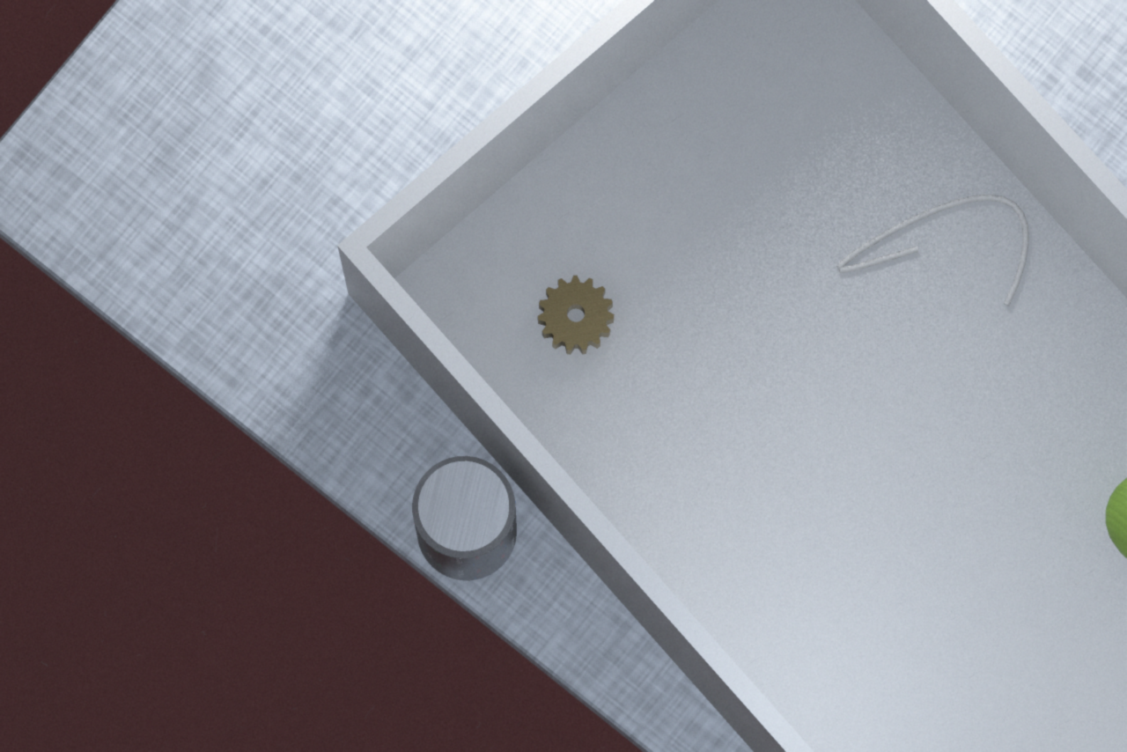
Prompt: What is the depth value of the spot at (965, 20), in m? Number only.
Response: 3.24

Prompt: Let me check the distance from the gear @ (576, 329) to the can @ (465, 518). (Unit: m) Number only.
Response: 0.19

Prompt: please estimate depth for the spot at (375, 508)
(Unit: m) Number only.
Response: 3.36

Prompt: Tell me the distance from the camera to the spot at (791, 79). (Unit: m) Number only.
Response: 3.40

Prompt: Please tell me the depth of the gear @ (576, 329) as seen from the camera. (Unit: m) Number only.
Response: 3.36

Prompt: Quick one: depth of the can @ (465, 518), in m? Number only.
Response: 3.23

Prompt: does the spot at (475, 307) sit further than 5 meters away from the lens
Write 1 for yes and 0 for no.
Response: 0

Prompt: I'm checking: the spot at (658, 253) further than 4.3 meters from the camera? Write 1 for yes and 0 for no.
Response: 0

